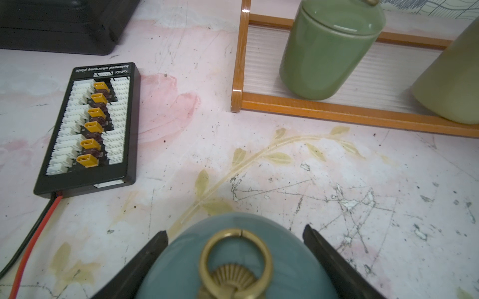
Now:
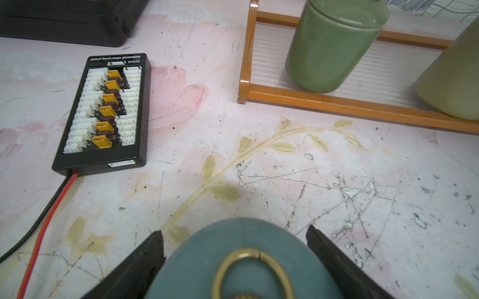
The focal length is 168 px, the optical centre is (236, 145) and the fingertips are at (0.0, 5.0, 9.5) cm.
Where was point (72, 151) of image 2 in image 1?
[56, 172]
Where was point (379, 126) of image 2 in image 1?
[377, 132]
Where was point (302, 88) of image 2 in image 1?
[297, 95]
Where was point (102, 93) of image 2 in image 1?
[88, 107]
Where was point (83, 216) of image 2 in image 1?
[69, 242]
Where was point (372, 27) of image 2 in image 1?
[367, 34]
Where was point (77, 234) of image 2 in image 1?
[63, 262]
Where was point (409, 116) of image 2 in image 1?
[407, 122]
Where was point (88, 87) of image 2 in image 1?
[74, 101]
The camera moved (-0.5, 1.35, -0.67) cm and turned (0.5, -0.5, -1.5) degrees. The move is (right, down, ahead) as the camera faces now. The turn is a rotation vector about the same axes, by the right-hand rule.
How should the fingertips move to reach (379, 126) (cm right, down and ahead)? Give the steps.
In image 1: (377, 132)
Lens distortion: small
Corrected for the turn = (377, 132) rotated by (-0.5, 0.5, 1.5) degrees = (380, 137)
Parallax in y = 137 - 126 = 11 px
Pixels from centre = 137 - 145 = -8 px
Depth = (focal length * move down - pixels from centre * move ahead) / parallax = (168 * 1.35 - (-8) * (-0.67)) / 11 = (226.8 - 5.36) / 11 = 221.44 / 11 = 20.1 cm
Right of the camera ~ 17.1 cm
Down from the camera ~ -2.1 cm
Offset = (right, down, depth) - fingertips = (17.1, -2.1, 20.1) - (0.0, 5.0, 9.5) = (17.1, -7.1, 10.6) cm
Between the fingers? no
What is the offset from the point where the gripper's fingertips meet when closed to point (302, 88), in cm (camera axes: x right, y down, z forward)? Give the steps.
In image 1: (297, 95)
Lens distortion: small, but non-square pixels can throw off triangulation
Depth ~ 21.6 cm
Right of the camera ~ 8.5 cm
Down from the camera ~ -6.8 cm
Offset = (right, down, depth) - fingertips = (8.5, -6.8, 21.6) - (0.0, 5.0, 9.5) = (8.5, -11.8, 12.1) cm
Between the fingers? no
